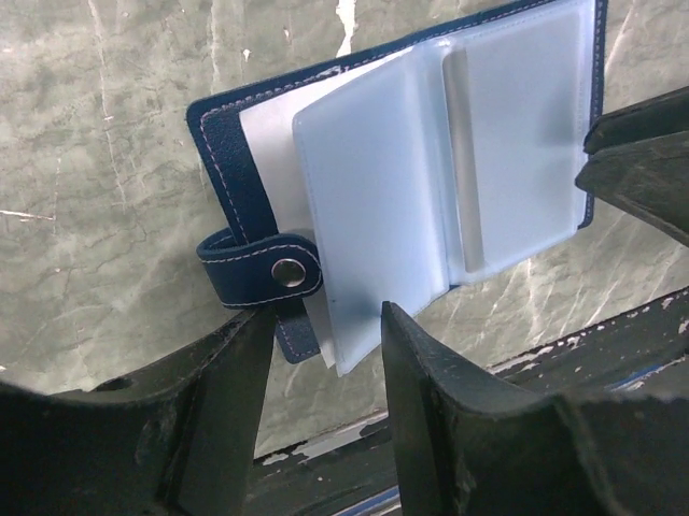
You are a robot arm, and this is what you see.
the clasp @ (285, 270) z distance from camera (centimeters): 12.2
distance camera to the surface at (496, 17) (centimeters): 14.1
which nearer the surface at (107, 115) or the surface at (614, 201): surface at (107, 115)
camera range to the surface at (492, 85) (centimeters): 13.9
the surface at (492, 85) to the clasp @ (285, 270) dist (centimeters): 9.2
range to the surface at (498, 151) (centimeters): 15.1
